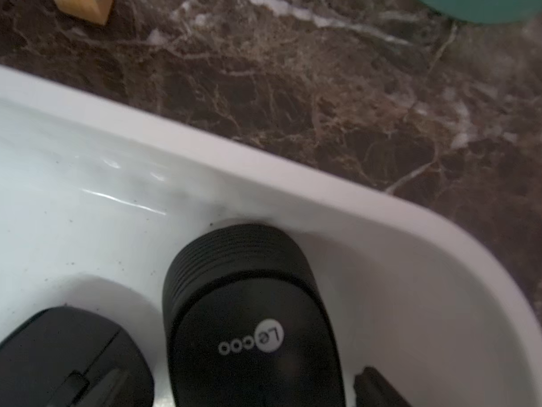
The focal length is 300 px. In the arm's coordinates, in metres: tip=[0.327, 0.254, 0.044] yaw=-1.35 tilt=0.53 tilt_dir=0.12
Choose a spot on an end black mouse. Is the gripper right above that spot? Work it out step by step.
End black mouse: pixel (254, 342)
Going straight down, the gripper lands at: (240, 387)
Offset right in the image ≈ 0.004 m
Offset up in the image ≈ 0.013 m
Image right, in the arm's axes = (cos(yaw), sin(yaw)) = (cos(-1.35), sin(-1.35)) = (0.219, -0.976)
Image up, in the arm's axes = (-sin(yaw), cos(yaw)) = (0.976, 0.219)
Move = offset right × image right + offset up × image up = 0.004 × (0.219, -0.976) + 0.013 × (0.976, 0.219) = (0.014, -0.001) m
Target = tip + move = (0.327, 0.254) + (0.014, -0.001) = (0.341, 0.253) m
Distance to move = √(0.014² + (-0.001)²) = 0.014 m
Lined up (within 0.02 m)? 0.014 < 0.02, so yes
